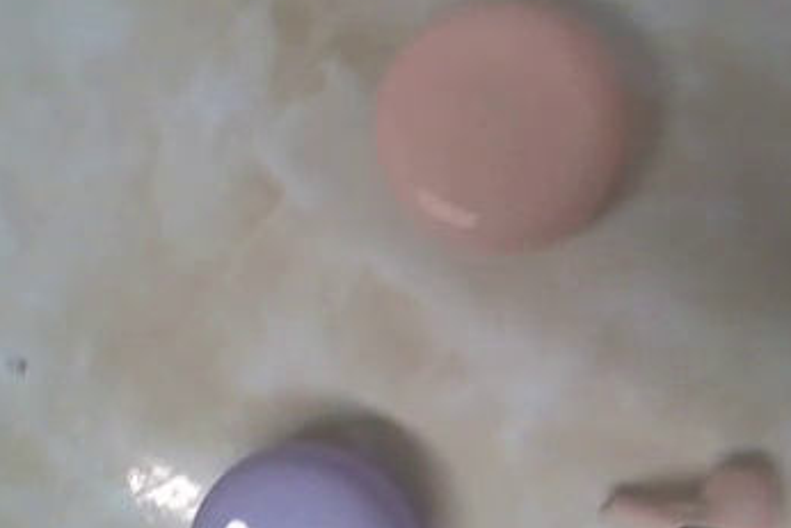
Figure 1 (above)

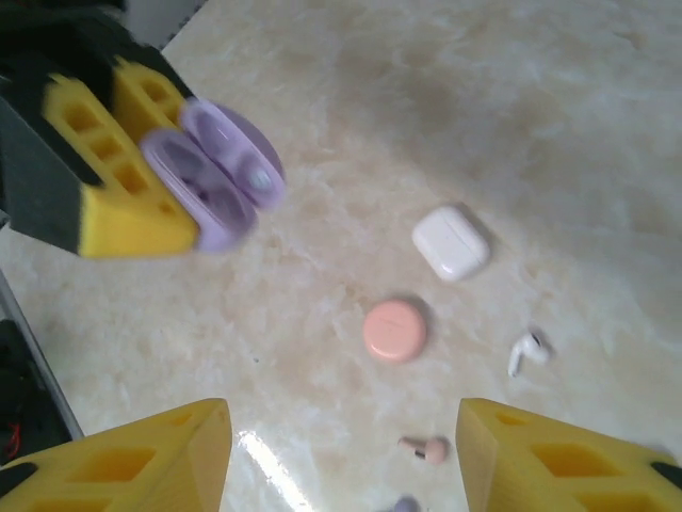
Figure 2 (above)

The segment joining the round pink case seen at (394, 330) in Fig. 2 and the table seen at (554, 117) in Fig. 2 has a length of 8.8 in.
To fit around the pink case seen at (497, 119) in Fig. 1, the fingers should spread 1.9 in.
